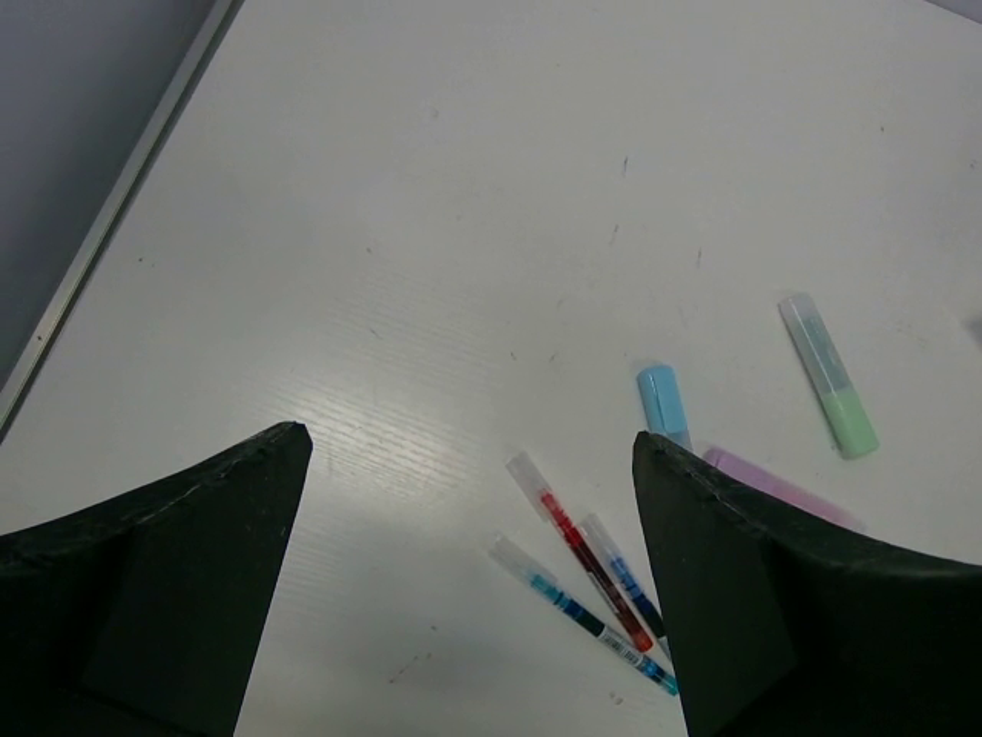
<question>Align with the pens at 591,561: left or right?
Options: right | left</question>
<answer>right</answer>
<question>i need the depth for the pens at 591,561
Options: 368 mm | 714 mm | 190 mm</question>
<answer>368 mm</answer>
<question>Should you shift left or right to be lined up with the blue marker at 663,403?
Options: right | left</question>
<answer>right</answer>
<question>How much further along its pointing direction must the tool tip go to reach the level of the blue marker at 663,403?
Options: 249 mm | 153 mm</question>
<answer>153 mm</answer>
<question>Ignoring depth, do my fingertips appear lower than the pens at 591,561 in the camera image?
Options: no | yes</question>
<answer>no</answer>
